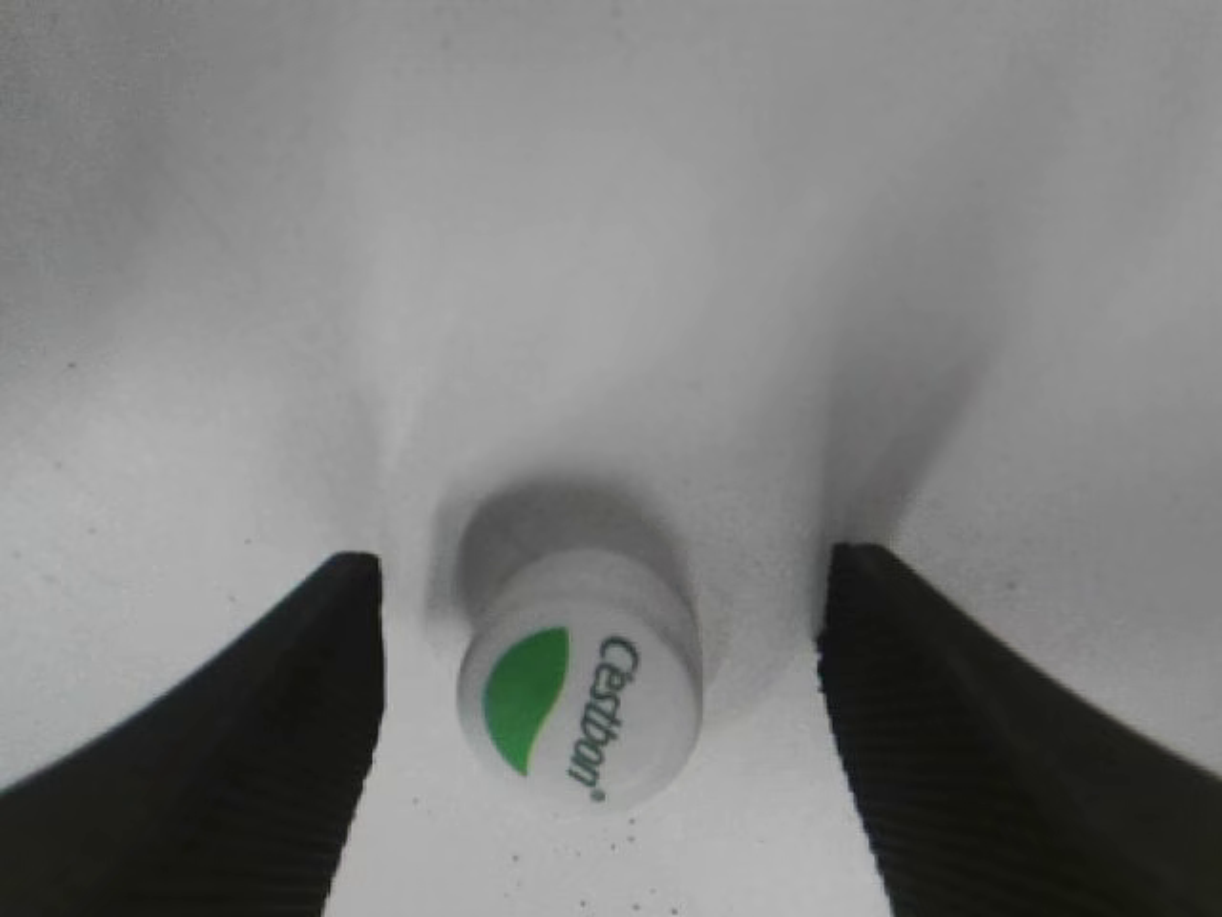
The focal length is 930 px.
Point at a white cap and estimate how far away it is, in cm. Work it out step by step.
Position in the image: (579, 682)
Endpoints: (579, 551), (579, 810)
Size in the image = 810 - 551 = 259 px
Real size ≈ 3.2 cm
Distance = focal length × real size / size in the image = 930 × 3.2 / 259 = 11.5 cm
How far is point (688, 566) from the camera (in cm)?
12.0
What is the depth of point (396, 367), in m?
0.117
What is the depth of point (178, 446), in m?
0.124
